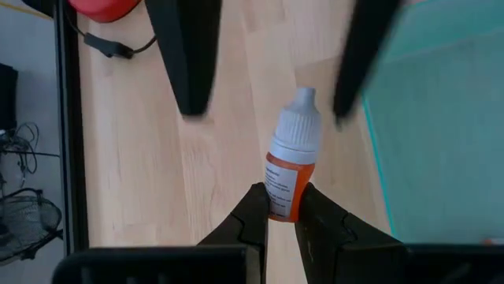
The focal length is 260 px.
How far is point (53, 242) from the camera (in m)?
1.57
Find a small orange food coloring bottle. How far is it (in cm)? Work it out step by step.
Location: (293, 150)
Endpoints: (272, 219), (313, 88)
Span in pixels = √((313 - 272)² + (219 - 88)²) = 137 px
Real span ≈ 5.0 cm
Distance = focal length · real span / span in pixels = 260 · 5.0 / 137 = 9.5 cm
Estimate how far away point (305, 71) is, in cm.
24.0
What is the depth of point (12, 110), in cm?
185.6
